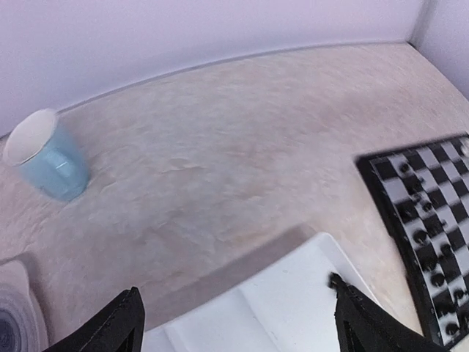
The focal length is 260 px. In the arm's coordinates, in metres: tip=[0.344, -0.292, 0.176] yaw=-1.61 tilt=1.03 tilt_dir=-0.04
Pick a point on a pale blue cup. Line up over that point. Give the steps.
Pale blue cup: at (48, 157)
Where the gripper would land: (238, 318)
Error right in the picture: about -0.202 m
Error up in the picture: about 0.137 m
Picture right, in the arm's axes = (cos(yaw), sin(yaw)) = (cos(-1.61), sin(-1.61)) = (-0.039, -0.999)
Picture up, in the arm's axes = (-sin(yaw), cos(yaw)) = (0.999, -0.039)
Move = error right * picture right + error up * picture up = -0.202 * (-0.039, -0.999) + 0.137 * (0.999, -0.039) = (0.145, 0.196) m
Target = tip + move = (0.344, -0.292) + (0.145, 0.196) = (0.489, -0.096) m
Distance to move = sqrt(0.145^2 + 0.196^2) = 0.244 m
Lined up already (within 0.02 m)? 0.244 >= 0.02, so no
